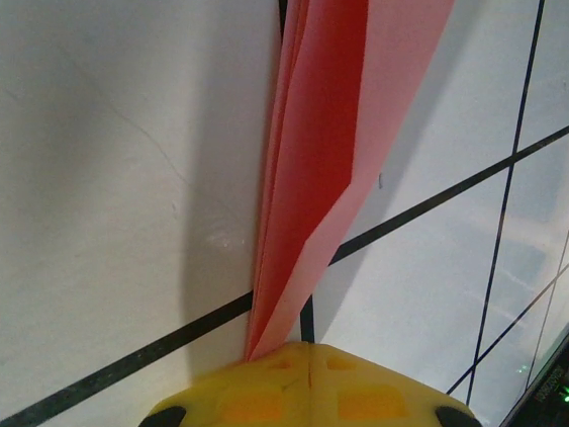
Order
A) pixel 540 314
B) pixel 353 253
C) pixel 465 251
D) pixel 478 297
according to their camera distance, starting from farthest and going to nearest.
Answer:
1. pixel 540 314
2. pixel 478 297
3. pixel 465 251
4. pixel 353 253

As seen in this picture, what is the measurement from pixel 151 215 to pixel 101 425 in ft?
0.119

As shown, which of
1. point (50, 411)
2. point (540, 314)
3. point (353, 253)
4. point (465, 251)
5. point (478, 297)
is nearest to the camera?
point (50, 411)

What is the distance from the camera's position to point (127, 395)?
6.7cm

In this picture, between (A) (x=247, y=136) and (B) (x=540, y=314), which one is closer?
(A) (x=247, y=136)

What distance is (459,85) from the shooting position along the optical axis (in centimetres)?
10.3

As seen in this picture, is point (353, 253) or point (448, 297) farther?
point (448, 297)

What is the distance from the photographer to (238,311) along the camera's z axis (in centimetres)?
7.7

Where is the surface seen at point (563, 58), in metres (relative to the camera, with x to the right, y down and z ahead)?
(0.102, -0.057, 0.142)

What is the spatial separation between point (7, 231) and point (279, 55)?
46 millimetres

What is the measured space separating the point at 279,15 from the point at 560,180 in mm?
179

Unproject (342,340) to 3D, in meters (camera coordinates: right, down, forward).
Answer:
(0.015, 0.033, 0.104)

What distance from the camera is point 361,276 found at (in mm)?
100

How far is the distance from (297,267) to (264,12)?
4.4cm

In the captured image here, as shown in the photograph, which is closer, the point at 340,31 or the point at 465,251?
the point at 340,31

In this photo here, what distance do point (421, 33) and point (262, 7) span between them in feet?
0.133

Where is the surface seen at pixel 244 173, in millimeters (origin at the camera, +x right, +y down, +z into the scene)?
(-7, -7, 68)

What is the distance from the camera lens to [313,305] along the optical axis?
0.301ft

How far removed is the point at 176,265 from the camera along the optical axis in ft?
0.214

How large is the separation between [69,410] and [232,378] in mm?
27

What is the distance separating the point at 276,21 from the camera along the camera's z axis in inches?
2.51

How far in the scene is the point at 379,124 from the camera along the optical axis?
85 mm

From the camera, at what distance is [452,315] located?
0.482ft
